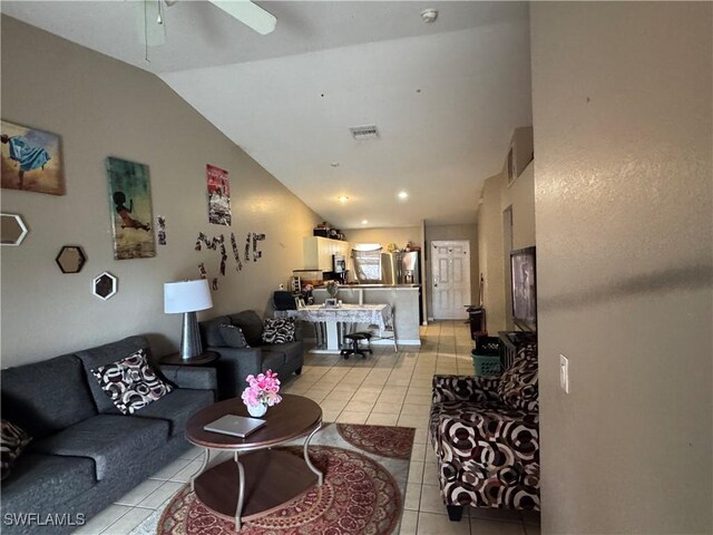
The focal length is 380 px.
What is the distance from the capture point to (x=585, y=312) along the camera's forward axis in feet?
3.29

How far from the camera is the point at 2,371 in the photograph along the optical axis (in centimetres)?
233

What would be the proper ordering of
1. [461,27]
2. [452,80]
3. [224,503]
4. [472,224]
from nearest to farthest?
1. [224,503]
2. [461,27]
3. [452,80]
4. [472,224]

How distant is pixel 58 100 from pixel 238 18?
1.76 metres

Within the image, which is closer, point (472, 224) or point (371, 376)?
point (371, 376)

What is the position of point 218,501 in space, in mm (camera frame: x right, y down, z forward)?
(-799, 1356, 2201)

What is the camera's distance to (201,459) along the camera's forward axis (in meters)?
2.86

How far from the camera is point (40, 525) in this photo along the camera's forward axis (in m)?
1.90

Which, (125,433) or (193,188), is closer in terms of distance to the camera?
(125,433)

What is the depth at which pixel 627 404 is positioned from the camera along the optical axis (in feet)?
2.56

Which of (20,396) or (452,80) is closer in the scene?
(20,396)

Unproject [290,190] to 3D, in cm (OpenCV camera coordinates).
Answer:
(-115, -135, 659)

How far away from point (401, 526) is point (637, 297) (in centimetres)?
193

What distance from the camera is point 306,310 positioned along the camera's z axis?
589cm

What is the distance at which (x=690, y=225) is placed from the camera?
0.57 meters

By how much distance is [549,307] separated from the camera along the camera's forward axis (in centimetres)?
132

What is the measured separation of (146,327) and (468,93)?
12.5 ft

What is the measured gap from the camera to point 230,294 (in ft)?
16.1

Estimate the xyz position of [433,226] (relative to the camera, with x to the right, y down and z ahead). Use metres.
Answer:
(1.83, -0.96, 8.97)

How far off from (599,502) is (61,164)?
11.8 feet

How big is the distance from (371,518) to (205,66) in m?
3.83

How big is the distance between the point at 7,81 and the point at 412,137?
3692 mm

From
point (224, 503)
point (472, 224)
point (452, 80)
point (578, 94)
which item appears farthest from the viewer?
point (472, 224)
